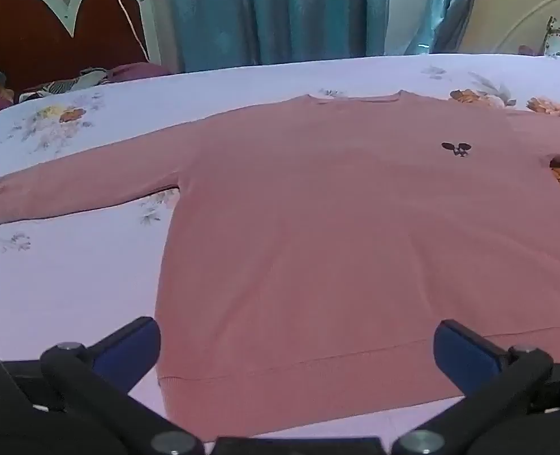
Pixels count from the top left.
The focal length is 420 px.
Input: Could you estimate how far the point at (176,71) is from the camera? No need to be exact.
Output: 1724 mm
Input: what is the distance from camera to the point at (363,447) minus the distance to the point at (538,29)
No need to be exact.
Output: -1400 mm
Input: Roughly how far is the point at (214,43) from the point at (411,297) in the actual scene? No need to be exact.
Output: 1493 mm
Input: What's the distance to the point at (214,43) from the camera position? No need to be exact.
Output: 1569 mm
